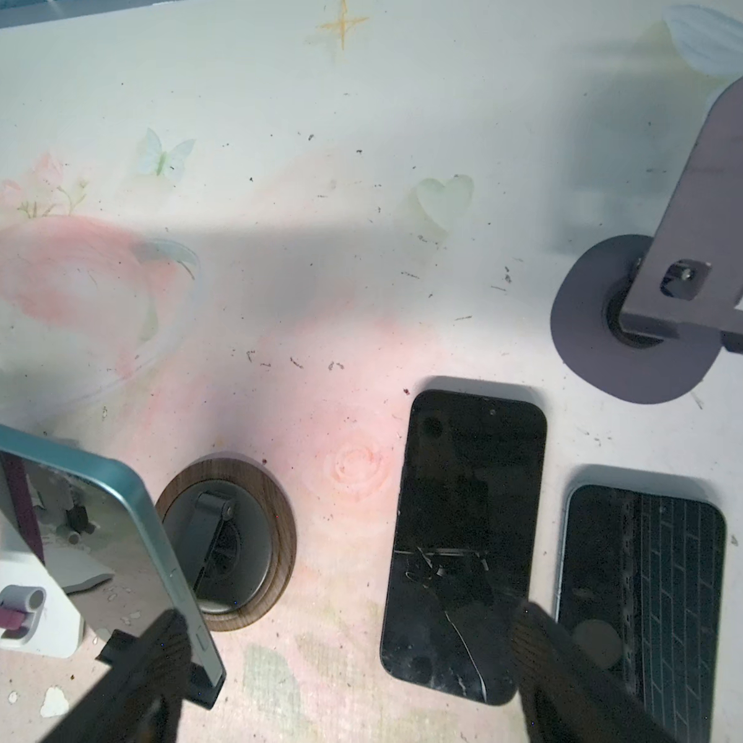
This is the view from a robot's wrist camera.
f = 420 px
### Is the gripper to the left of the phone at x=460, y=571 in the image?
yes

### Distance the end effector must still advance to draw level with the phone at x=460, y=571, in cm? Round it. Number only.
10

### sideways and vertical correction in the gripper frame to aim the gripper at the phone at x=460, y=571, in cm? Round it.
right: 6 and down: 10

